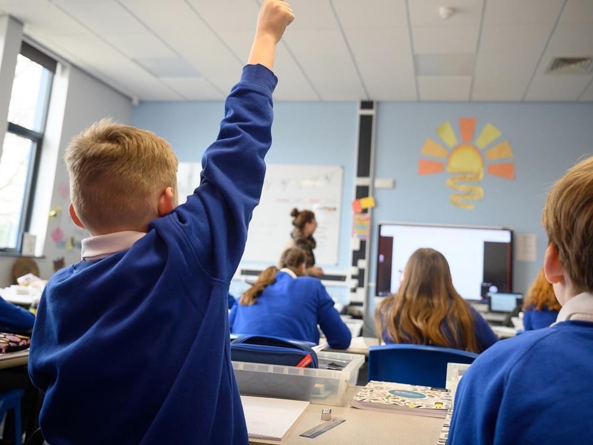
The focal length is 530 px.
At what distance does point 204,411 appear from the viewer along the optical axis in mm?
808

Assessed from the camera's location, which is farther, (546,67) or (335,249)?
(335,249)

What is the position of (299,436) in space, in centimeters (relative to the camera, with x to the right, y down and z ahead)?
(1, 41, 102)

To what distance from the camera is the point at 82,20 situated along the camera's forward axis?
417 centimetres

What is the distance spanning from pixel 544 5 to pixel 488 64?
945mm

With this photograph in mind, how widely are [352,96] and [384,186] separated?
3.14 feet

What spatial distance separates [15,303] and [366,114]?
3485 mm

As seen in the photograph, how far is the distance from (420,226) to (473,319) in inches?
112

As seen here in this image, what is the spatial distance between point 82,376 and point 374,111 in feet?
15.9

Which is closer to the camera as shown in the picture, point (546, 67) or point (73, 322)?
point (73, 322)

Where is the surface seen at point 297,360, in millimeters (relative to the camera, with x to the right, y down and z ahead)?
(2, 340, 1315)

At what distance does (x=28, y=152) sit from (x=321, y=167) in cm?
273

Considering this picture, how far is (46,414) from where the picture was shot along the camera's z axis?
33.1 inches

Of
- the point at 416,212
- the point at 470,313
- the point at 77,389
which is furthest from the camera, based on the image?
the point at 416,212

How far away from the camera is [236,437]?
2.93 ft

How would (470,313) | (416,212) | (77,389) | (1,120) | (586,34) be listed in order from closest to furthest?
(77,389), (470,313), (586,34), (1,120), (416,212)

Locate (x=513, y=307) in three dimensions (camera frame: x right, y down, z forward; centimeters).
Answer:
(186, 72, 446)

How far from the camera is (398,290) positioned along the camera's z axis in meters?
2.39

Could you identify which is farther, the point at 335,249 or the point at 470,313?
the point at 335,249

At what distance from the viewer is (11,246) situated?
191 inches

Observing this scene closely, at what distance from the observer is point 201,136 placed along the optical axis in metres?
5.84

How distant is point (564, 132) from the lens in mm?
4942

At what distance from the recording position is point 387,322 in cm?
235
